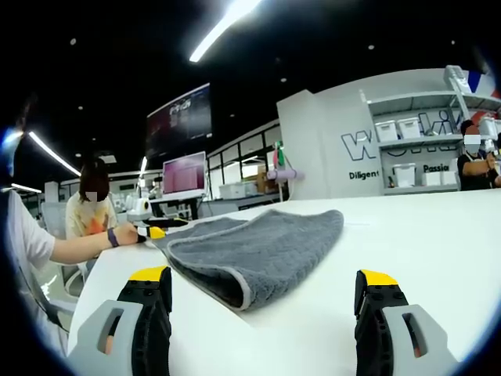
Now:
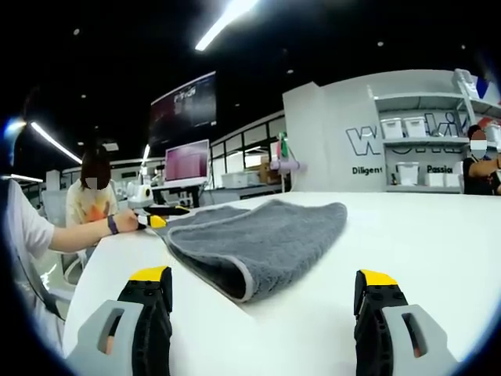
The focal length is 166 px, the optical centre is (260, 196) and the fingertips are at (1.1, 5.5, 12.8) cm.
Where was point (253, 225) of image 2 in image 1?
[250, 236]
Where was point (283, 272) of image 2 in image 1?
[279, 282]
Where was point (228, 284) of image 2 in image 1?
[227, 294]
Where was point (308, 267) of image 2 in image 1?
[305, 275]
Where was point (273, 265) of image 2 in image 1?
[270, 275]
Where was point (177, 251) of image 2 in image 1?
[177, 263]
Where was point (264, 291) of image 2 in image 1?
[262, 299]
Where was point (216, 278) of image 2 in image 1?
[215, 288]
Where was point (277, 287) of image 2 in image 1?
[274, 296]
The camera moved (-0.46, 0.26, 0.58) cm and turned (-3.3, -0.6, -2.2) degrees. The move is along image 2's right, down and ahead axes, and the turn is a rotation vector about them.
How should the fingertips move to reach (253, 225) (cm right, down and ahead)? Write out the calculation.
Same point in image 1: (250, 236)
Lens distortion: small
Without the rotation = (250, 236) rotated by (3.3, 0.6, 2.2) degrees = (251, 226)
Parallax in x = 251 - 253 = -2 px, too small to triangulate
Depth ~ 34.7 cm
Right of the camera = (x - centre x) * depth / focal length = (253 - 260) * 34.7 / 166 = -1.5 cm
Down from the camera = (y - centre y) * depth / focal length = (225 - 196) * 34.7 / 166 = 6.1 cm
From the fingertips = (right, down, depth) - fingertips = (-1.5, 6.1, 34.7) - (1.1, 5.5, 12.8) = (-2.6, 0.6, 21.9) cm
Between the fingers? no
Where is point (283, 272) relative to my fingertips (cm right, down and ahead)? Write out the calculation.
Same point in image 1: (279, 282)
Lens distortion: small
Without the rotation = (279, 282) rotated by (3.3, 0.6, 2.2) degrees = (277, 271)
Parallax in x = 277 - 283 = -6 px, too small to triangulate
Depth ~ 15.1 cm
Right of the camera ~ 2.3 cm
Down from the camera ~ 7.6 cm
From the fingertips = (right, down, depth) - fingertips = (2.3, 7.6, 15.1) - (1.1, 5.5, 12.8) = (1.2, 2.1, 2.3) cm
Between the fingers? no
